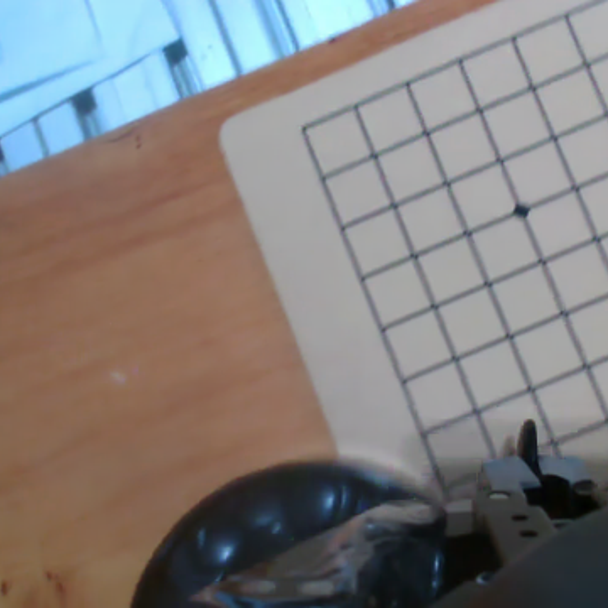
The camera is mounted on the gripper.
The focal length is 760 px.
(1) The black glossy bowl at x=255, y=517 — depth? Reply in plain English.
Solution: It's roughly 273 millimetres from the lens.
